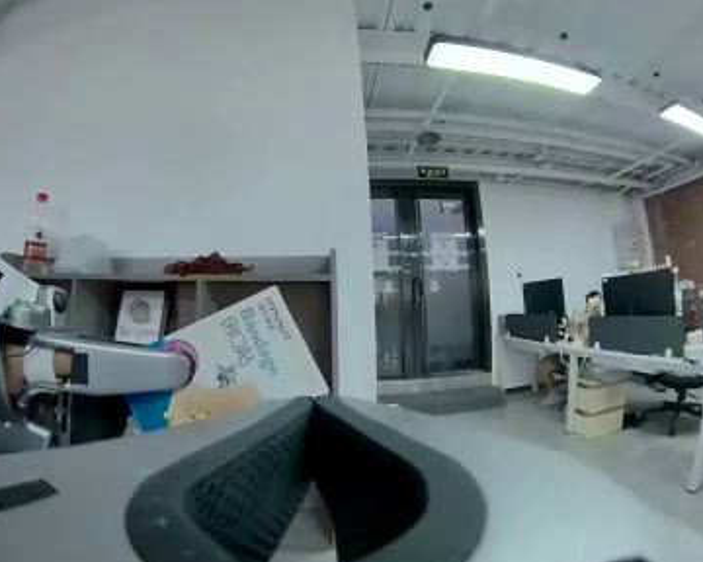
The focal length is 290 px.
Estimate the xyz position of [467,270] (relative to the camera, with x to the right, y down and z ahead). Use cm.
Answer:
(145.7, -12.2, 365.2)

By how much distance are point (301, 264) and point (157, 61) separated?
797 millimetres

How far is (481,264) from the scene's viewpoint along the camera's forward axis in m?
3.64

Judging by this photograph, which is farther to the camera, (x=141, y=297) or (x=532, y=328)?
(x=532, y=328)

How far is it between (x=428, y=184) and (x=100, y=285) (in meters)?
3.73

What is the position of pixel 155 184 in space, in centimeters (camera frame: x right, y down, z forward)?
(-50.4, -24.7, 63.8)

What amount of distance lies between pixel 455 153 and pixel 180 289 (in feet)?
11.60

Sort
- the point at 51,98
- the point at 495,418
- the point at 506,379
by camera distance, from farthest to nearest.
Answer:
the point at 506,379, the point at 495,418, the point at 51,98

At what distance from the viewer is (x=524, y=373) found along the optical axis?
3.52 m

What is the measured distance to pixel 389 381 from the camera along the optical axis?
135.67 inches

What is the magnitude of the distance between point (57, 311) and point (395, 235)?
141.19 inches

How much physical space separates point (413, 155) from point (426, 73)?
1.13m

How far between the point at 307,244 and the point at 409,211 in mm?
3179

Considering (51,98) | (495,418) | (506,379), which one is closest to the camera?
(51,98)

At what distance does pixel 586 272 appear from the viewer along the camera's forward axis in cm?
367.8

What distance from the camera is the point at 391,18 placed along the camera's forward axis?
1.49 m

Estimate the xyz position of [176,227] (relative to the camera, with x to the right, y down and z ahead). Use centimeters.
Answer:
(-42.8, -12.9, 64.2)

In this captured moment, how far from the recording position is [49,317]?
0.493 ft

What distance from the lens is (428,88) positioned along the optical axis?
6.994ft

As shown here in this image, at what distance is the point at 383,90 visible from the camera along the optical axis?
85.12 inches

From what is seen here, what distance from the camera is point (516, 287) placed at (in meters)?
3.64

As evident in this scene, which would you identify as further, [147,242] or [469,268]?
[469,268]

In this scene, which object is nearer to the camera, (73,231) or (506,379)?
(73,231)
